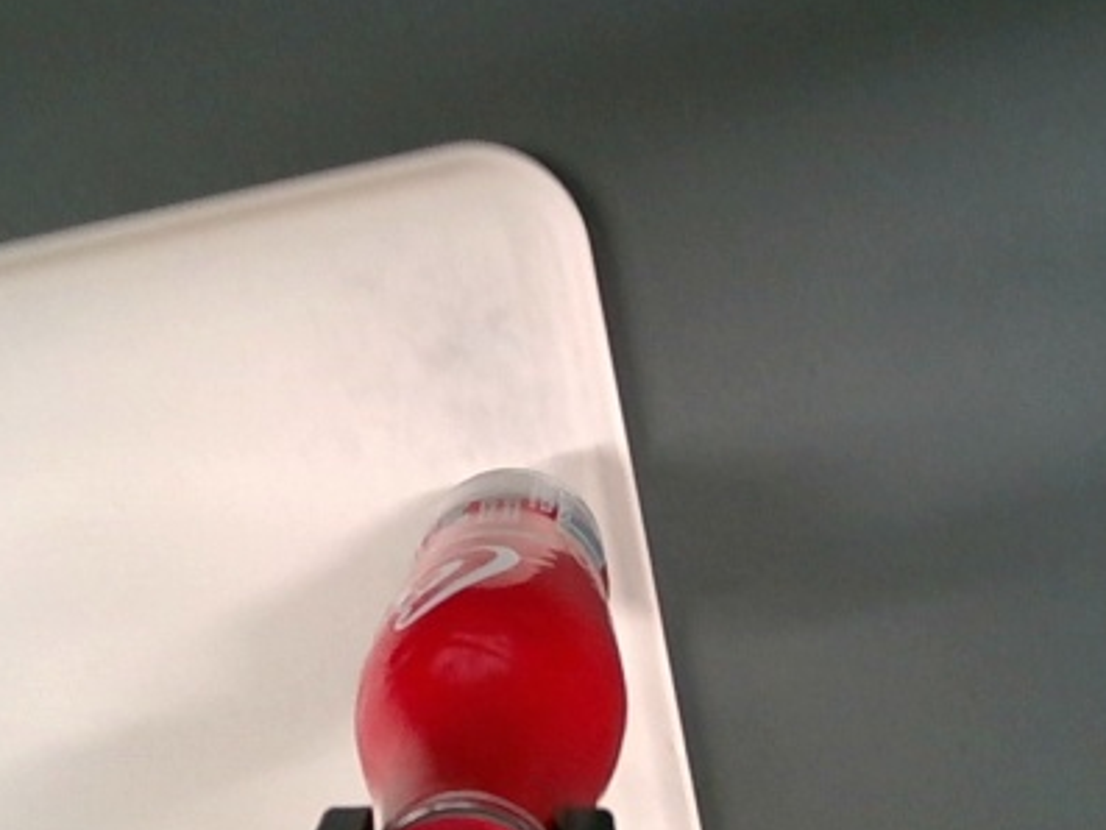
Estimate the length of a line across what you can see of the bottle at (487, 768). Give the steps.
Real size ≈ 4.2 cm
Edges: (362, 767), (610, 769)
Size in pixels = √((610 − 362)² + (769 − 767)²) = 248 px
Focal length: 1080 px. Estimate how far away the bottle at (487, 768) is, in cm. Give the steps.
Distance from the camera = focal length × real size / size in pixels = 1080 × 4.2 / 248 = 18.3 cm
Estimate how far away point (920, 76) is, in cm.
31.6
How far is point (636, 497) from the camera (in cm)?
34.0
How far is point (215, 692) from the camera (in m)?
0.356
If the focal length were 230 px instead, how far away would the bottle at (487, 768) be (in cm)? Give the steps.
Distance from the camera = focal length × real size / size in pixels = 230 × 4.2 / 248 = 3.9 cm
